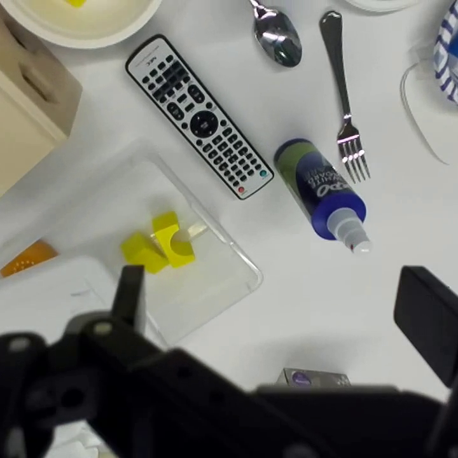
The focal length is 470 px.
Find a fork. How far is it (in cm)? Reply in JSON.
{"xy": [346, 120], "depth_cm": 52.7}
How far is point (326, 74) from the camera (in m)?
0.501
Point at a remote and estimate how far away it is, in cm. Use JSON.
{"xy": [198, 117], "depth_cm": 48.9}
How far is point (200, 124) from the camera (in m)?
0.493
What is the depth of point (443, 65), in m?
0.495
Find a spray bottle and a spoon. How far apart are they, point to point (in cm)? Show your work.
Spray bottle: at (322, 190), depth ≈ 43.5 cm
Spoon: at (278, 36), depth ≈ 46.0 cm
Offset across the image ≈ 15.8 cm
Depth offset = 46.0 - 43.5 = 2.5 cm
Straight-line distance = √(offset across the image² + depth offset²) = √(15.8² + 2.5²) = 16.0 cm
